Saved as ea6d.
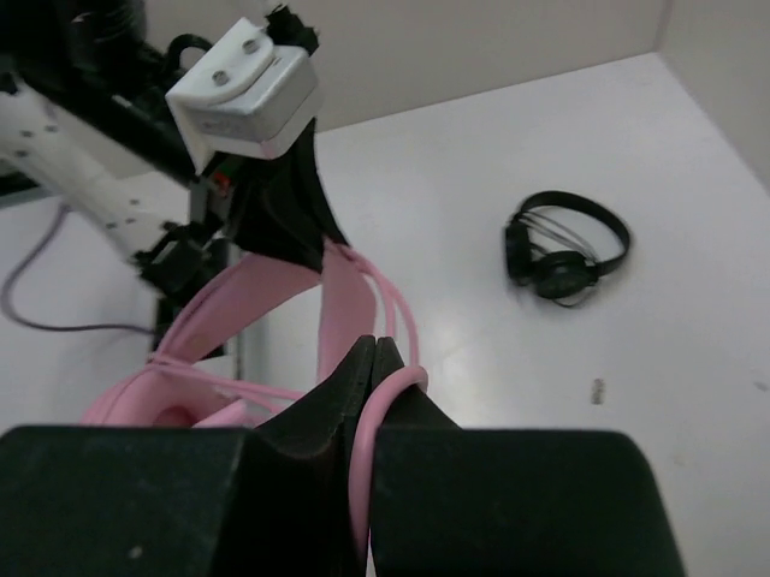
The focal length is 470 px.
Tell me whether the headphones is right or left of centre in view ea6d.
Right
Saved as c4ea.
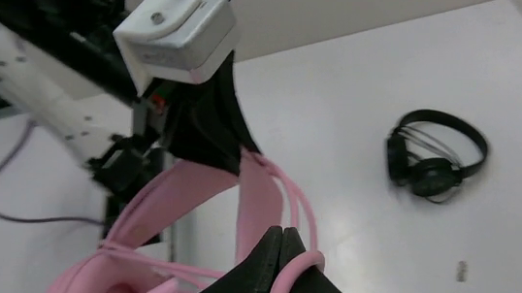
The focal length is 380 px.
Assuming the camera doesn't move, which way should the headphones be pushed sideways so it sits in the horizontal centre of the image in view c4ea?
Left
